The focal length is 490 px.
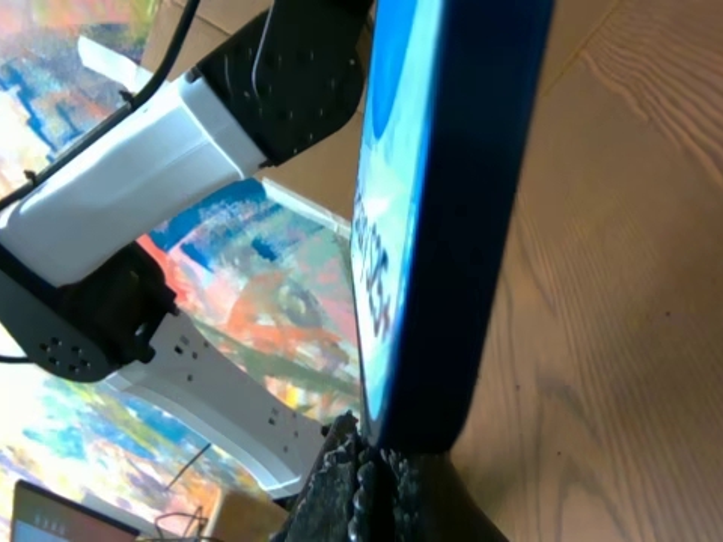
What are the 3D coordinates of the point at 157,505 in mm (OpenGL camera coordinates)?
(-704, -808, -1686)

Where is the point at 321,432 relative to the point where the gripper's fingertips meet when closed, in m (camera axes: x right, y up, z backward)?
(-0.038, -0.119, -0.370)

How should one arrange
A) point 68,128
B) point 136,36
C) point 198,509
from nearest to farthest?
1. point 136,36
2. point 68,128
3. point 198,509

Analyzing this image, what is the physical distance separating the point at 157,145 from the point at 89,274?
129 mm

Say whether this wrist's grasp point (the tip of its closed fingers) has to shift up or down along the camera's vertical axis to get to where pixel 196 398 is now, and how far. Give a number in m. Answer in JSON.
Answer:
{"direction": "down", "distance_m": 0.065}

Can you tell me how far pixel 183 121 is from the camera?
9.06 inches

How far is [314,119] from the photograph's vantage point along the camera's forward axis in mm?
217

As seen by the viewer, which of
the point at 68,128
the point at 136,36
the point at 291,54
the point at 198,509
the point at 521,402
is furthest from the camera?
the point at 198,509

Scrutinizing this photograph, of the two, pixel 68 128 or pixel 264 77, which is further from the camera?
pixel 68 128

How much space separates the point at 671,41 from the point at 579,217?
0.22 metres

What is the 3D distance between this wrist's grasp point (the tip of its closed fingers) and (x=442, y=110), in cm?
7.3

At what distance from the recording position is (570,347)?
45.0 centimetres

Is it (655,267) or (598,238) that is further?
(598,238)

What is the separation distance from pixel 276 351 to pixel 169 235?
37.6 cm

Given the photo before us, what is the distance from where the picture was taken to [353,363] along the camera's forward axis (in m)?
1.20

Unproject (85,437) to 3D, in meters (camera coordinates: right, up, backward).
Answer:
(-0.853, -0.514, -1.508)

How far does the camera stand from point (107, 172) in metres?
0.26

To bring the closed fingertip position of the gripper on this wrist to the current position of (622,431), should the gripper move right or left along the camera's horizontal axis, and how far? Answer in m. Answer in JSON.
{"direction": "right", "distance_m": 0.192}

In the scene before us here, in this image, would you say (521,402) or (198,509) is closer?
(521,402)

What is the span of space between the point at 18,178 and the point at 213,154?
98.1 cm

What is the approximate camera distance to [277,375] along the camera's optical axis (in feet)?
4.11

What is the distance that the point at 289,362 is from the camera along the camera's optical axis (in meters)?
1.22

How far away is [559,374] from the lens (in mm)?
448

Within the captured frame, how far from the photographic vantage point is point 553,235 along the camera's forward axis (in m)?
0.56

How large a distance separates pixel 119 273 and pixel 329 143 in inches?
23.10

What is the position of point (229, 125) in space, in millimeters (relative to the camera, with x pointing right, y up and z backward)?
(-61, 67, -226)

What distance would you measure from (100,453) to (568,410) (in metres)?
1.58
